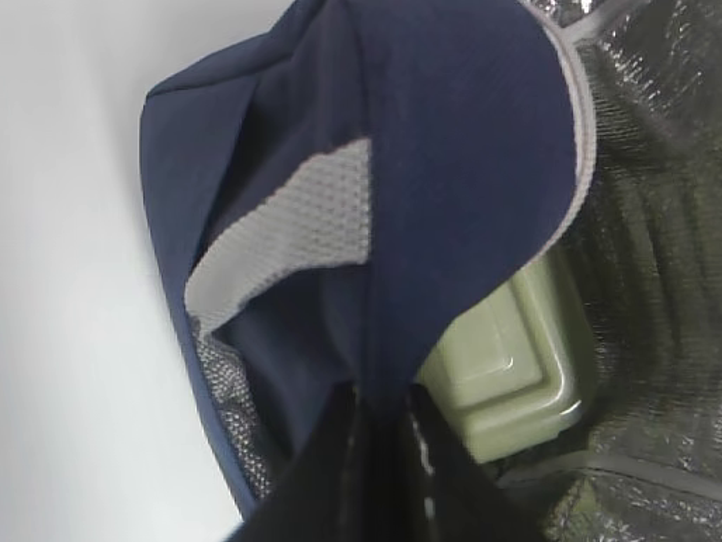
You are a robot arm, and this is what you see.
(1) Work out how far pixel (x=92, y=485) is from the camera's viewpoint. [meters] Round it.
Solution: 0.35 m
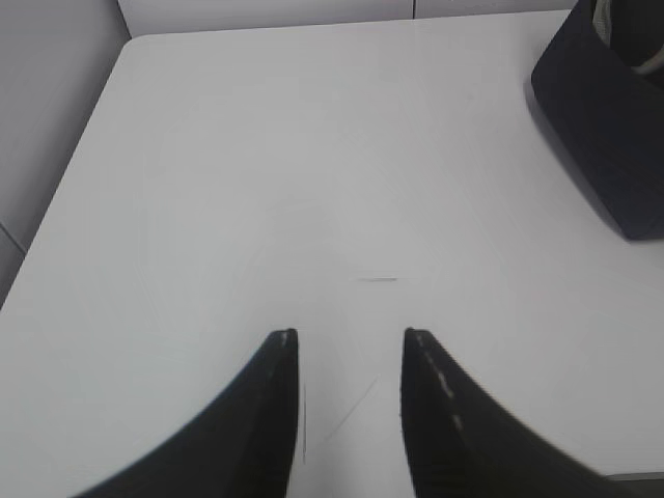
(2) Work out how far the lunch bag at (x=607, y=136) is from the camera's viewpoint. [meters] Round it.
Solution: 0.46 m
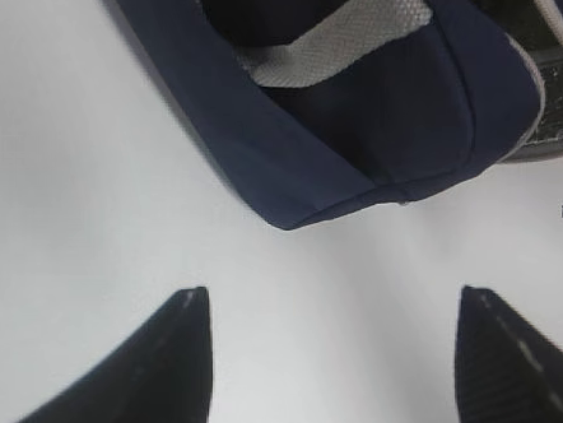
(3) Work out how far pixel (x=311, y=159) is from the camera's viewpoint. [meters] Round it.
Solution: 0.26 m
